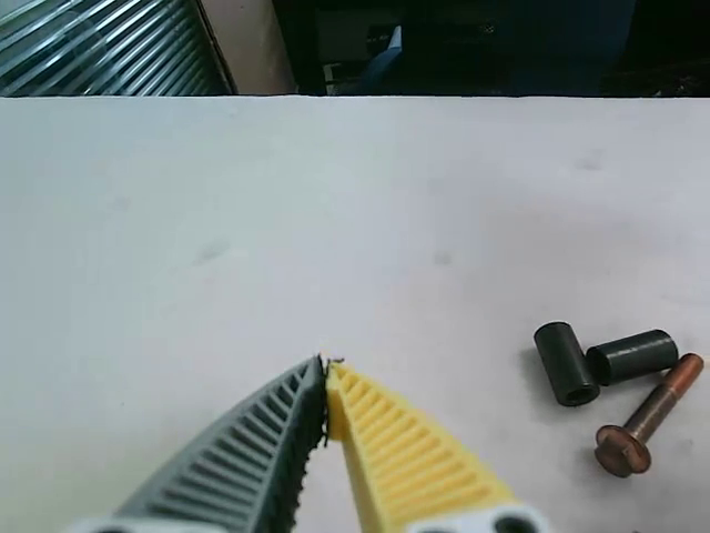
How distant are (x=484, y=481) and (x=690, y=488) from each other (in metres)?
0.149

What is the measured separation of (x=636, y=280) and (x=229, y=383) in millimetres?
215

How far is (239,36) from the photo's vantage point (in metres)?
1.312

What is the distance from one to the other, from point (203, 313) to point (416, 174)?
0.173 meters

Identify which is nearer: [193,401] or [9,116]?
[193,401]

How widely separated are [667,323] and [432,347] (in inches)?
4.49

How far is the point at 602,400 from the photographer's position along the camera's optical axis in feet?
0.713

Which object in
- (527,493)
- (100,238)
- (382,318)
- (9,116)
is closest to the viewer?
(527,493)

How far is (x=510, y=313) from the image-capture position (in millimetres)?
255

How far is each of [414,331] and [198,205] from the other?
181 mm

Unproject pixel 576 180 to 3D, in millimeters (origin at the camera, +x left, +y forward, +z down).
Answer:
(-145, 331, -58)

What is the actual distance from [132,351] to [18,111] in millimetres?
352

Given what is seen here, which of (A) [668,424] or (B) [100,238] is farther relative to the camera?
(B) [100,238]

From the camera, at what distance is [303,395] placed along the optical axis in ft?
0.385

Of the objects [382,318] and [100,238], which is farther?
[100,238]

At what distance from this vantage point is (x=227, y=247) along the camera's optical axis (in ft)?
1.018

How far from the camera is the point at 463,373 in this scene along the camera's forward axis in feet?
0.763

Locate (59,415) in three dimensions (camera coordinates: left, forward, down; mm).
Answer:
(138, 233, 68)

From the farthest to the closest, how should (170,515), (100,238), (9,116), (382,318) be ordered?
1. (9,116)
2. (100,238)
3. (382,318)
4. (170,515)

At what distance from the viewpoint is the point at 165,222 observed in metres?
0.333

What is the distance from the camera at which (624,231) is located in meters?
0.292

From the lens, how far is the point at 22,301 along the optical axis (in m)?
0.289

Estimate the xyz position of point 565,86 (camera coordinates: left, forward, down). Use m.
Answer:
(-0.196, 0.470, -0.171)
